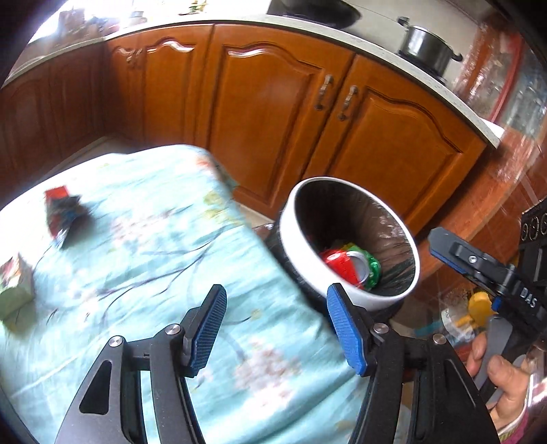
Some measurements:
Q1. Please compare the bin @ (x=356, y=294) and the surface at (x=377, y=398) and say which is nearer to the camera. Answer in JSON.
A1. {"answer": "surface at (x=377, y=398)"}

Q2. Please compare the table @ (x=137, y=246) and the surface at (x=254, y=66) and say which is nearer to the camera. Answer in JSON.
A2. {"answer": "table @ (x=137, y=246)"}

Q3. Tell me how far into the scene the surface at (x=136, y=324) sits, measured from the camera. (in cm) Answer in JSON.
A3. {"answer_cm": 13.8}

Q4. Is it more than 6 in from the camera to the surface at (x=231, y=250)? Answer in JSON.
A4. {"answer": true}

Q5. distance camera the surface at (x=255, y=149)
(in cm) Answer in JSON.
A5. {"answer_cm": 62.8}

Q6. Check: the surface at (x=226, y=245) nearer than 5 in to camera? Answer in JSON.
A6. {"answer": false}

